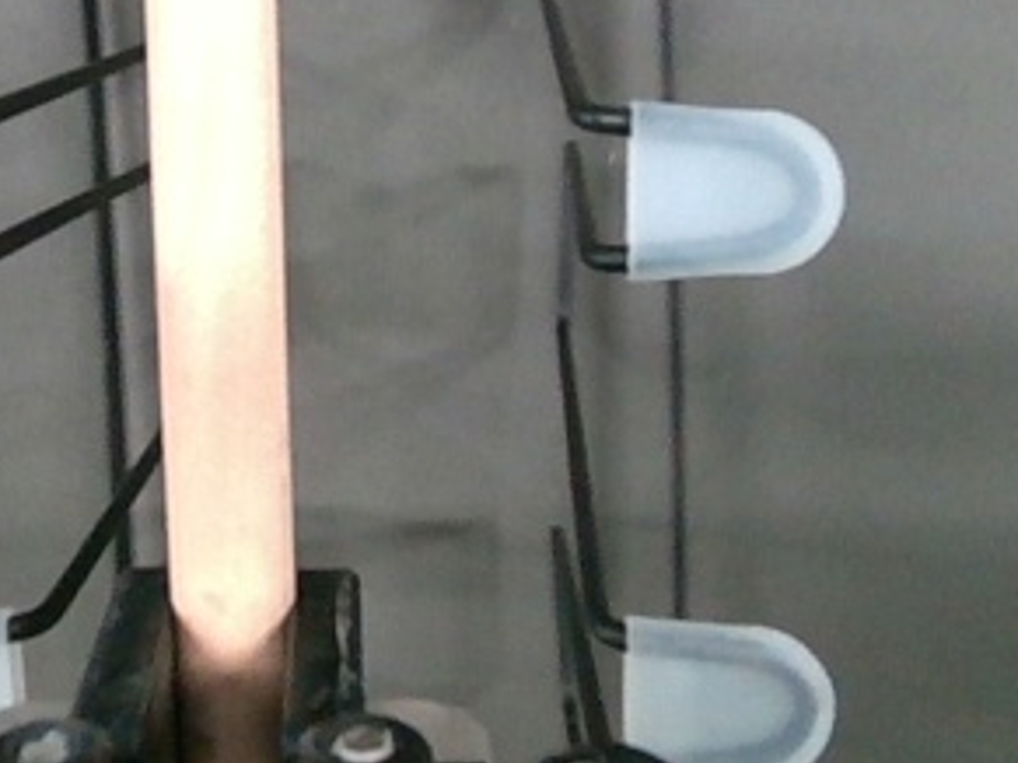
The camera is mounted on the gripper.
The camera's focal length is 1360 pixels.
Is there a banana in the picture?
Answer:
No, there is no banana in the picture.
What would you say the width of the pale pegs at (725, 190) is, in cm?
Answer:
approximately 2.4 cm
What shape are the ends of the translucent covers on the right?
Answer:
Their right-hand ends are rounded, giving each cover a U shape.
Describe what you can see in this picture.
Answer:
A long, pale strip stands upright on the left, with its lower end between dark gripper parts. On the right, two whitish translucent covers sit on bent black wires. The background is a plain grey surface with more dark wires in front of it.
